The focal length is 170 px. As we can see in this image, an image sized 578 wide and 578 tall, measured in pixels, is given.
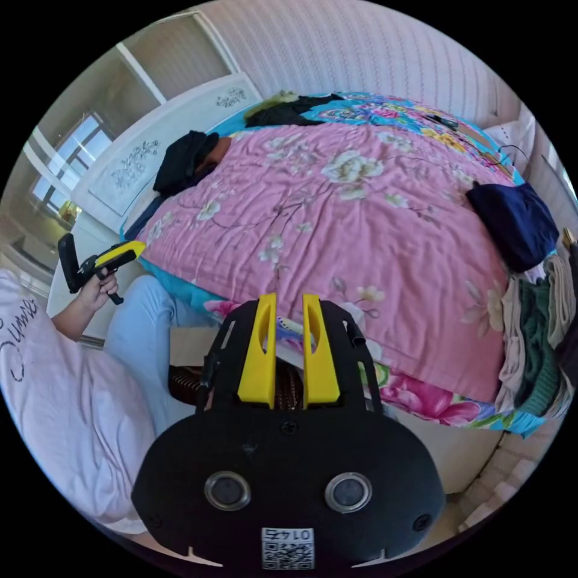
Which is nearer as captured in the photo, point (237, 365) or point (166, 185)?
point (237, 365)

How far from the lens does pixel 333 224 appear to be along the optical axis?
1.007 feet

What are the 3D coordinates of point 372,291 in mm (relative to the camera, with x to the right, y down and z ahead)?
(133, -5, 247)

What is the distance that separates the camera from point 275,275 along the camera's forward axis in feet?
1.008

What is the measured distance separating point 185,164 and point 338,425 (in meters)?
0.833

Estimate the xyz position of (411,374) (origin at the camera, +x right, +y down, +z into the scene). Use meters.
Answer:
(0.185, 0.121, 0.197)

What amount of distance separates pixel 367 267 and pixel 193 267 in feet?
1.301

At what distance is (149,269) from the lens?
508mm

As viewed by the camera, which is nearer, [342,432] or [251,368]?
[342,432]

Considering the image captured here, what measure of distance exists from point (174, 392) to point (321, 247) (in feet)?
1.645

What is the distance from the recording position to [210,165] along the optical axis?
54.2cm

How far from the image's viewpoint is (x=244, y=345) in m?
0.078

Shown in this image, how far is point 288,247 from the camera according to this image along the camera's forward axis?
0.319 metres

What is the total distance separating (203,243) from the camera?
398mm

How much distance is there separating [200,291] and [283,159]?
1.586 feet

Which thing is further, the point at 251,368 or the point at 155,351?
the point at 155,351

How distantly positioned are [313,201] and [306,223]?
0.067m

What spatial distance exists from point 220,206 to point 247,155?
301 millimetres

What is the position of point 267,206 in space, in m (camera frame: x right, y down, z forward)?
(-0.053, -0.217, 0.381)

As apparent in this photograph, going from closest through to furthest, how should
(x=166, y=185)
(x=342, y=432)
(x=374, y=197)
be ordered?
1. (x=342, y=432)
2. (x=374, y=197)
3. (x=166, y=185)

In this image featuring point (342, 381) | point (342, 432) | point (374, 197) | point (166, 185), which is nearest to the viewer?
point (342, 432)

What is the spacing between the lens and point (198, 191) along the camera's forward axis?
0.512 m

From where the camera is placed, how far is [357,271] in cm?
26.3
